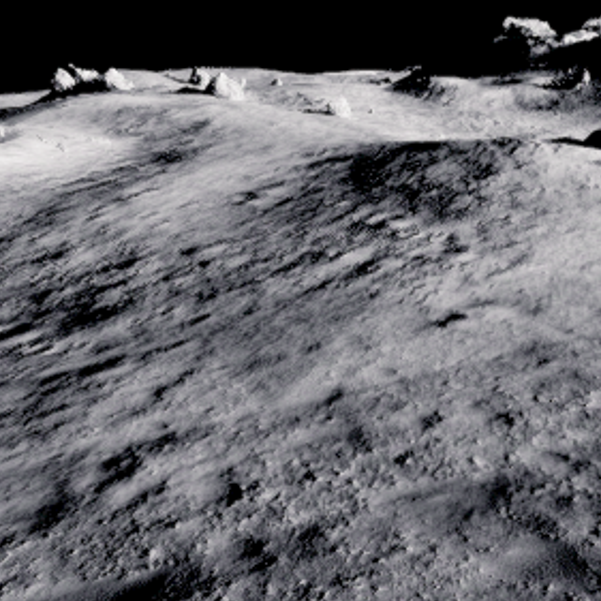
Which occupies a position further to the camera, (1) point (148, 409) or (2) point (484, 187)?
(2) point (484, 187)

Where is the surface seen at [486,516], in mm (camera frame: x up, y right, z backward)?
(-2288, 1966, -6906)

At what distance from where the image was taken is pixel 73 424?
35.7 ft

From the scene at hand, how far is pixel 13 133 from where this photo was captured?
155 ft

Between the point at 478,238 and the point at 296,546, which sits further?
the point at 478,238

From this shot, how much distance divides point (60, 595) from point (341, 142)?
138 feet

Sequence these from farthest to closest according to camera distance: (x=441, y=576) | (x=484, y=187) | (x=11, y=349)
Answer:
1. (x=484, y=187)
2. (x=11, y=349)
3. (x=441, y=576)

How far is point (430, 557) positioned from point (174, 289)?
577 inches

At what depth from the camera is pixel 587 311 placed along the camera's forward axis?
14612mm

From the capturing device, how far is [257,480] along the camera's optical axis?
8344 mm

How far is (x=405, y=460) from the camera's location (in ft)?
28.1

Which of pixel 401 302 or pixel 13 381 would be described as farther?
pixel 401 302

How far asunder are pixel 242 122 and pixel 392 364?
48.3m

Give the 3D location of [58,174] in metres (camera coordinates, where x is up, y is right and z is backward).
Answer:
(6.77, -13.45, -40.01)

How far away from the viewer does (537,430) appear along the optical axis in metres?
9.17

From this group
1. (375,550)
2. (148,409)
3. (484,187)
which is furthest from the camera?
(484,187)

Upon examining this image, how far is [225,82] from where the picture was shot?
77.9 meters

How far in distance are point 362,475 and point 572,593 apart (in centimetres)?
331

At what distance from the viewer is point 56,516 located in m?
7.83

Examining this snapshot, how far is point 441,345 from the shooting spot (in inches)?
519

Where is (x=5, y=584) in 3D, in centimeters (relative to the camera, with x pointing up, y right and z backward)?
(-280, -288, -647)

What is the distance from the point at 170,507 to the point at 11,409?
5.42 m

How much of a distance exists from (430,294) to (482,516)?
9.98 m
